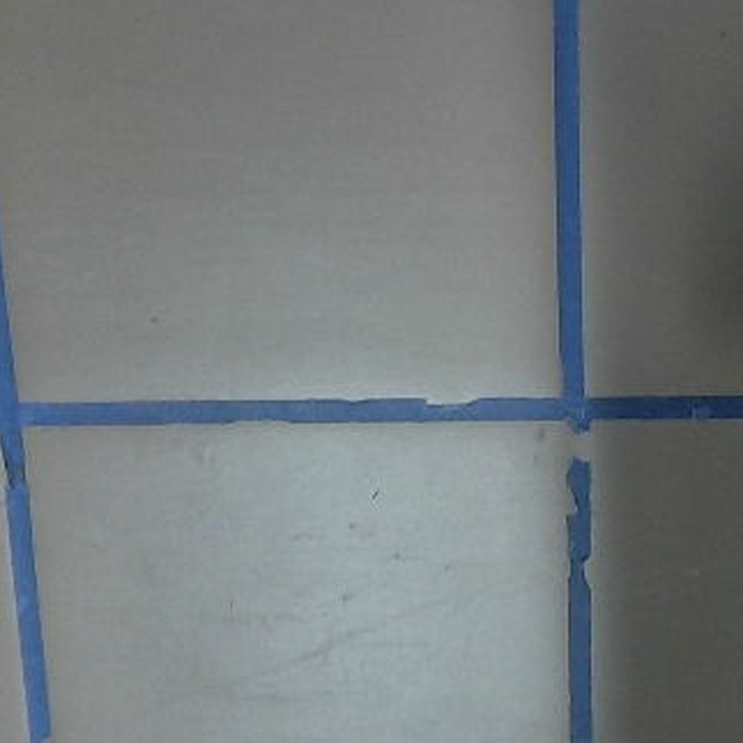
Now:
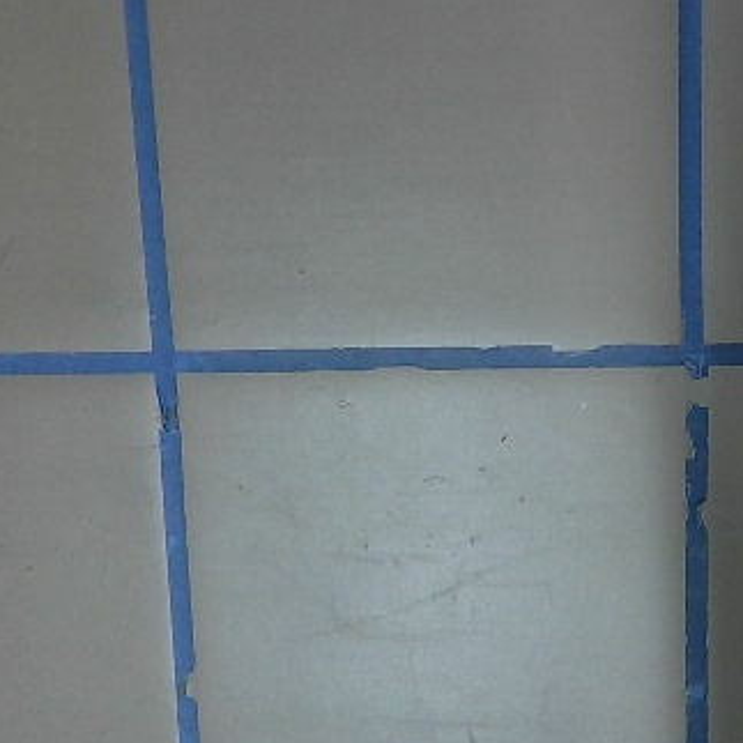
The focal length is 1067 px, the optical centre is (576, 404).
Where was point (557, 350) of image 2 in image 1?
[431, 404]
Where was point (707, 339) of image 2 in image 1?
[588, 392]
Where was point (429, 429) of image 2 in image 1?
[296, 484]
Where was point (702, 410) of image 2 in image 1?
[584, 465]
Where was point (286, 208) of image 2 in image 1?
[136, 251]
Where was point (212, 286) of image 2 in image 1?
[58, 334]
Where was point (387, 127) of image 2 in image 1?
[244, 166]
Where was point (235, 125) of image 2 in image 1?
[79, 161]
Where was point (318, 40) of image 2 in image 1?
[167, 71]
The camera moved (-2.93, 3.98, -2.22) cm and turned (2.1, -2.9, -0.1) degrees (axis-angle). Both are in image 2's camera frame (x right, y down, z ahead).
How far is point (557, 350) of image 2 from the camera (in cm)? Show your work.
In image 1: (431, 404)
Lens distortion: small
Without the rotation = (431, 404) rotated by (-2.1, 2.9, 0.1) degrees = (486, 443)
Disparity in y = 443 - 350 = 93 px
Pixels from centre = 443 - 404 = 39 px
Depth = (focal length * move down - pixels from centre * move ahead) / disparity = (1067 * 3.98 - 39 * (-2.22)) / 93 = (4246.66 - (-86.58)) / 93 = 4333.24 / 93 = 46.6 cm
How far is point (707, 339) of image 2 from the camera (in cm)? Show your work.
In image 1: (588, 392)
Lens distortion: small
Without the rotation = (588, 392) rotated by (-2.1, 2.9, 0.1) degrees = (642, 431)
Disparity in y = 431 - 339 = 92 px
Pixels from centre = 431 - 404 = 27 px
Depth = (focal length * move down - pixels from centre * move ahead) / disparity = (1067 * 3.98 - 27 * (-2.22)) / 92 = (4246.66 - (-59.94)) / 92 = 4306.6 / 92 = 46.8 cm
